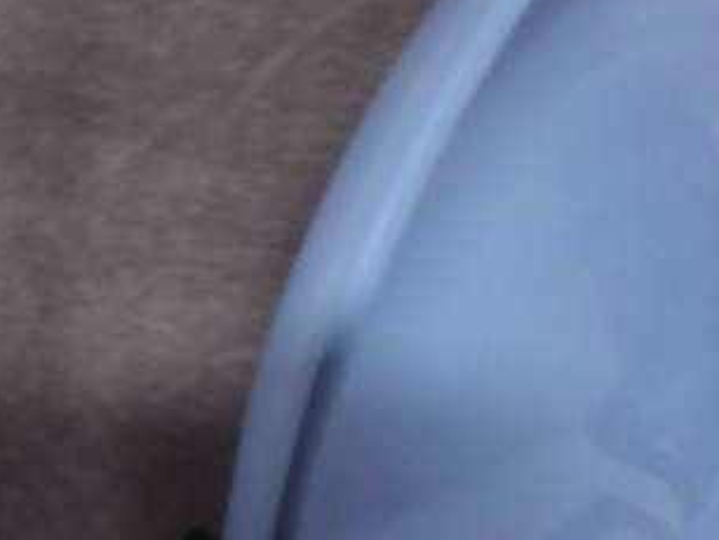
Prompt: The spot at pixel (494, 376) or the spot at pixel (168, 360): which one is nearer the camera?
Response: spot at pixel (494, 376)

Prompt: Which is closer: the spot at pixel (607, 142), the spot at pixel (717, 336)?
Response: spot at pixel (607, 142)

Prompt: need distance the spot at pixel (607, 142) to the spot at pixel (168, 360)
Measure in centimetres. Leave out the unit.
Response: 7.9

Prompt: How far is the spot at pixel (299, 477) from where the picture was taken? Measure in centimetres. Leave out the unit.
Response: 9.1

Prompt: distance camera the spot at pixel (539, 292)
Measure in centimetres. Leave out the unit.
Response: 14.3

